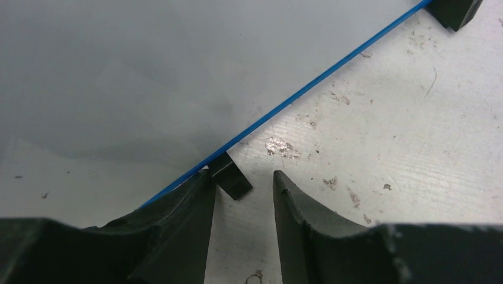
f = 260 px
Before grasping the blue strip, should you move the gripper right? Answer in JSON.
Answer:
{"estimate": false}
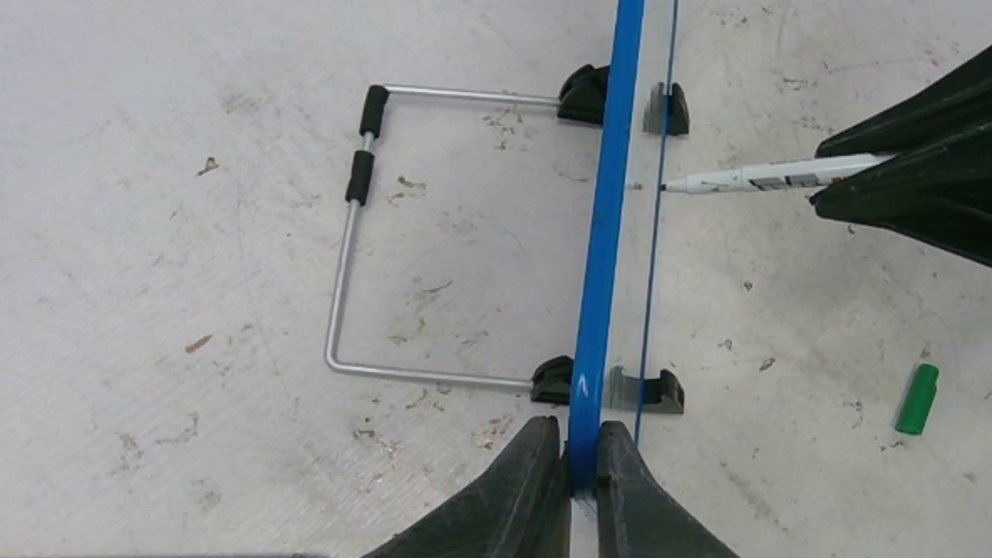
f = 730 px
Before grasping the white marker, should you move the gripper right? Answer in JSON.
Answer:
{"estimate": true}
